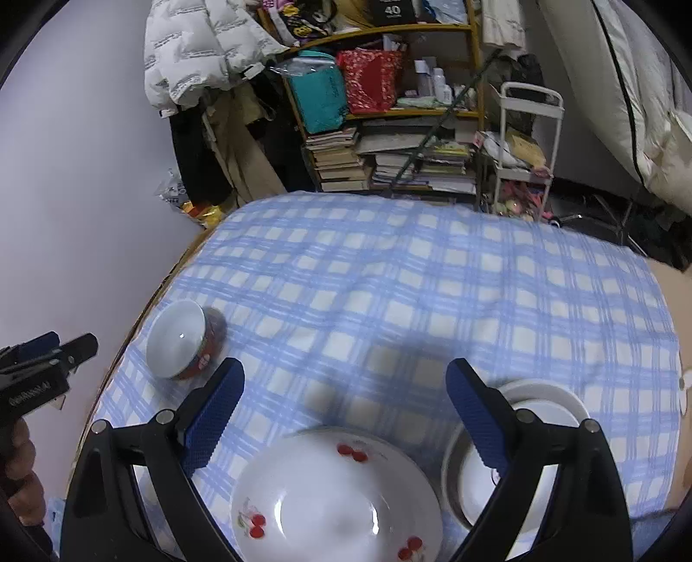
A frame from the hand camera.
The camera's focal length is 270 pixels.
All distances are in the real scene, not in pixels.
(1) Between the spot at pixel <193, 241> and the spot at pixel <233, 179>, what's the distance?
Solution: 40.2cm
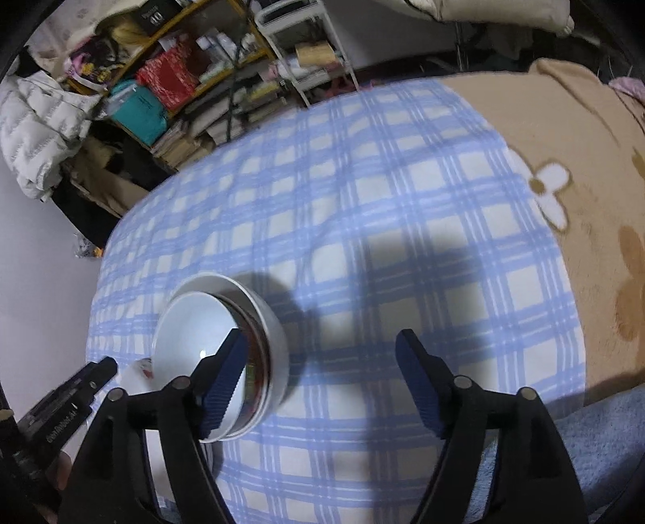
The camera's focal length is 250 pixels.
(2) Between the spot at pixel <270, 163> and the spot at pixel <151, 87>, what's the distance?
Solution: 84.5cm
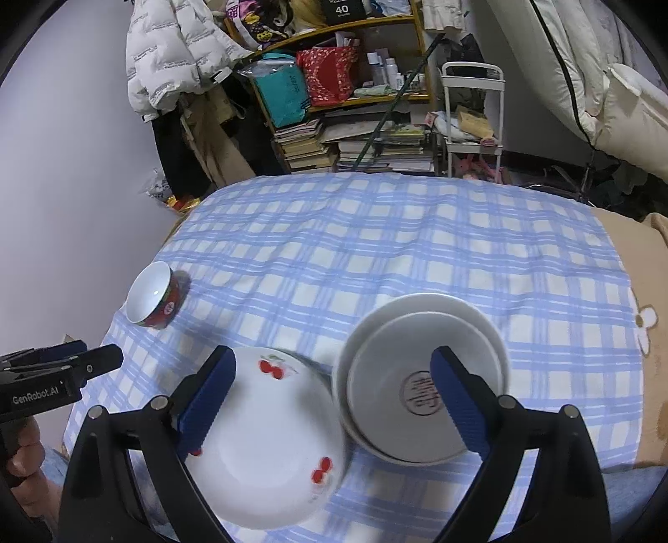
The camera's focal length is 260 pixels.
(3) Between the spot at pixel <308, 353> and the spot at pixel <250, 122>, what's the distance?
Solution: 114.6cm
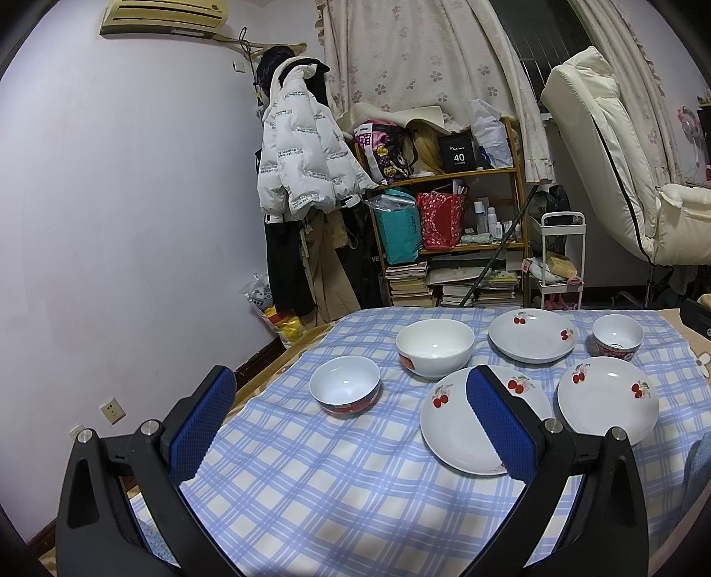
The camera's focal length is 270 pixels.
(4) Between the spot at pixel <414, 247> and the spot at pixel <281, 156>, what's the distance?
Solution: 66.5cm
